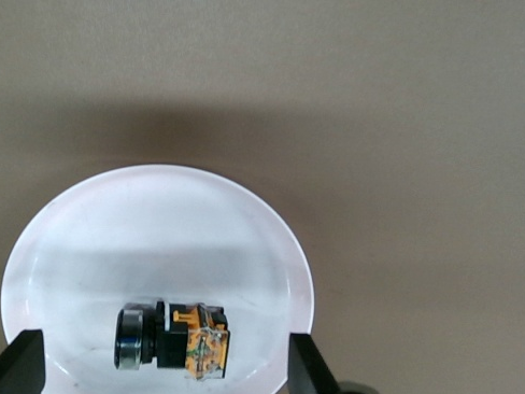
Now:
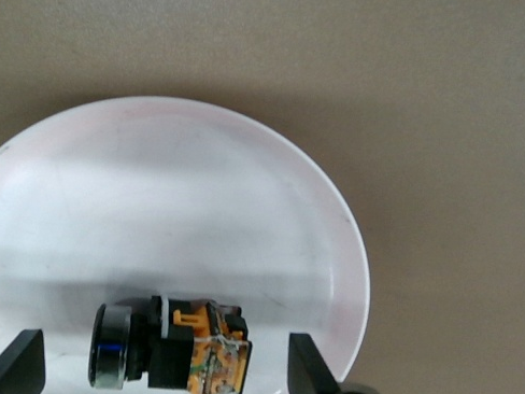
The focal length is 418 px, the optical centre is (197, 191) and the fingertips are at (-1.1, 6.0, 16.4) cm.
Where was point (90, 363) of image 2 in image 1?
[115, 351]
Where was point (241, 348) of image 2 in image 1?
[222, 335]
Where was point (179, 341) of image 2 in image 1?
[177, 333]
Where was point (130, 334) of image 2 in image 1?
[143, 329]
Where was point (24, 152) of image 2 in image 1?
[62, 205]
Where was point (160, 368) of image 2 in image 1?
[165, 353]
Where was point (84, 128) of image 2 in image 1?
[103, 186]
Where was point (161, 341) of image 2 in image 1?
[164, 333]
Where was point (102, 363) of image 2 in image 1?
[124, 350]
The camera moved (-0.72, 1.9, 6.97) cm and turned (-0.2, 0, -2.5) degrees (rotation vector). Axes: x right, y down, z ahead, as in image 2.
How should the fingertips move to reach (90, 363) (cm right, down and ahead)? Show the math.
Match in image 1: (115, 351)
Lens distortion: small
Corrected for the turn = (115, 351) rotated by (0.2, 0, 2.5) degrees = (108, 346)
Parallax in x = 108 - 90 = 18 px
Pixels from centre = 108 - 197 = -89 px
Depth = (focal length × move right - pixels from centre × move ahead) / parallax = (418 × (-0.72) - (-89) × 6.97) / 18 = (-300.96 - (-620.33)) / 18 = 319.37 / 18 = 17.7 cm
Right of the camera = (x - centre x) × depth / focal length = (90 - 197) × 17.7 / 418 = -4.5 cm
Down from the camera = (y - centre y) × depth / focal length = (363 - 191) × 17.7 / 418 = 7.3 cm
Offset = (right, down, depth) - fingertips = (-4.5, 7.3, 17.7) - (-1.1, 6.0, 16.4) = (-3.4, 1.3, 1.3) cm
Between the fingers? maybe
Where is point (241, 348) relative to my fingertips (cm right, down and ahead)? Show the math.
Match in image 1: (222, 335)
Lens distortion: small
Corrected for the turn = (222, 335) rotated by (0.2, 0, 2.5) degrees = (216, 334)
Parallax in x = 216 - 241 = -25 px
Pixels from centre = 216 - 197 = 19 px
Depth = (focal length × move right - pixels from centre × move ahead) / parallax = (418 × (-0.72) - 19 × 6.97) / (-25) = (-300.96 - 132.43) / (-25) = -433.39 / (-25) = 17.3 cm
Right of the camera = (x - centre x) × depth / focal length = (241 - 197) × 17.3 / 418 = 1.8 cm
Down from the camera = (y - centre y) × depth / focal length = (348 - 191) × 17.3 / 418 = 6.5 cm
Offset = (right, down, depth) - fingertips = (1.8, 6.5, 17.3) - (-1.1, 6.0, 16.4) = (2.9, 0.5, 0.9) cm
Between the fingers? maybe
